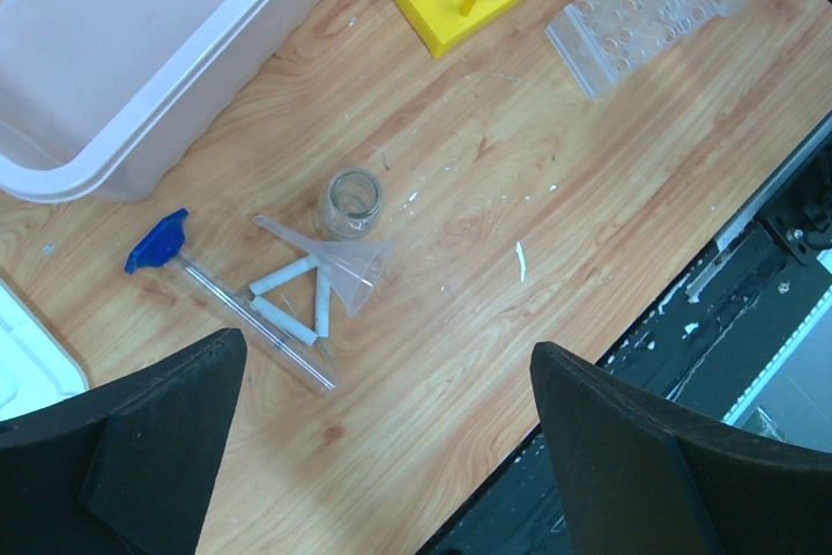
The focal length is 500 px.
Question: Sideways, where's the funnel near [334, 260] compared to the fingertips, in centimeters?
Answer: left: 4.4 centimetres

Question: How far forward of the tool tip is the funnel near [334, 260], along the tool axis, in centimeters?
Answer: approx. 17.8 centimetres

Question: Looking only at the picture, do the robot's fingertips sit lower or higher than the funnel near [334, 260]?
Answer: lower

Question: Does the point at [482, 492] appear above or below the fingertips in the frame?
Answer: below

